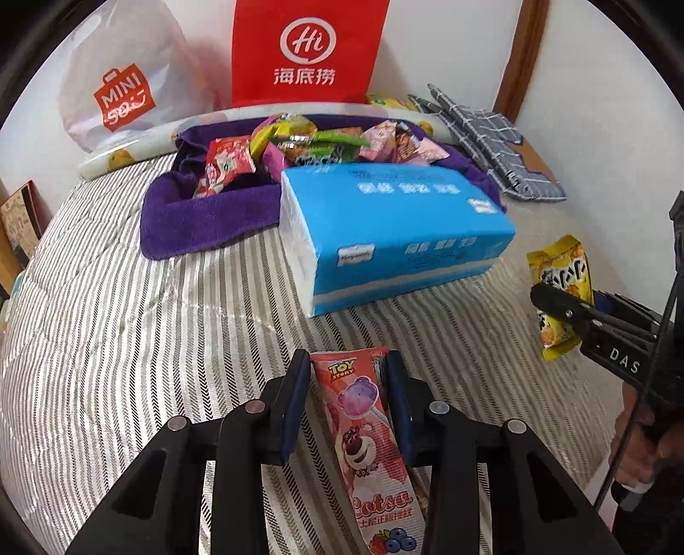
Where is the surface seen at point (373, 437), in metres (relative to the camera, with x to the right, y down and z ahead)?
(0.011, 0.060, 0.095)

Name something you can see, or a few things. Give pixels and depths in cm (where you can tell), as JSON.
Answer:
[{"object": "purple towel", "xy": [204, 217], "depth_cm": 16.1}, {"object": "red paper bag", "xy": [306, 51]}, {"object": "striped bed cover", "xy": [128, 342], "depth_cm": 12.3}, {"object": "blue tissue pack", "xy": [398, 230], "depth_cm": 13.1}, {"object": "white plastic bag", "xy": [123, 94]}]

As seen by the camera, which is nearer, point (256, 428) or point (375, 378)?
point (256, 428)

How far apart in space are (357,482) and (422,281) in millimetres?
129

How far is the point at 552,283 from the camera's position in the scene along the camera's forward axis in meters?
0.15

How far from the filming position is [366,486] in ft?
0.28

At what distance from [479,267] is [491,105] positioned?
701mm

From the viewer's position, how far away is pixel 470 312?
7.00 inches

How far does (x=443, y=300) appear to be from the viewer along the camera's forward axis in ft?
0.60

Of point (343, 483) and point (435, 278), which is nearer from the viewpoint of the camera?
point (343, 483)

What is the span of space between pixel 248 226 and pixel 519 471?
20.3cm

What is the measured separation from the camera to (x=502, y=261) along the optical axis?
0.743ft

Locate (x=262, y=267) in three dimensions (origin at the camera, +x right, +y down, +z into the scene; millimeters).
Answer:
(-59, -17, 177)

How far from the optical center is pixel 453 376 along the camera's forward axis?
14.6 cm

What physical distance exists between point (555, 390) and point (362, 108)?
0.43m

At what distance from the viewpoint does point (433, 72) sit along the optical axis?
43.9cm

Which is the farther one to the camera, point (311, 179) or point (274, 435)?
point (311, 179)

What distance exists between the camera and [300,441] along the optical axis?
11.2 centimetres
